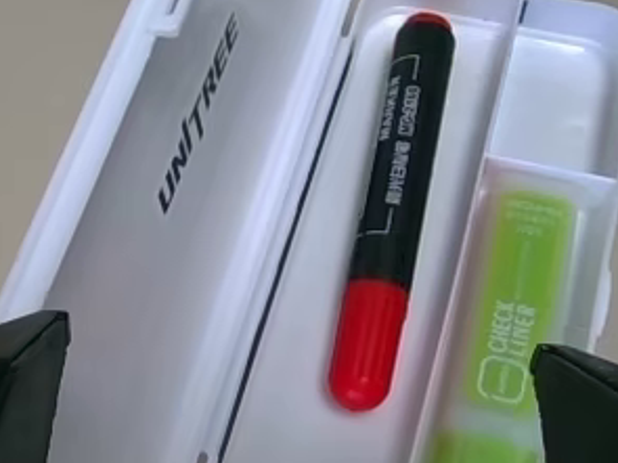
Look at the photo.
Operator: open gripper how much for the marker at <373, 313>?
Robot: 16 mm
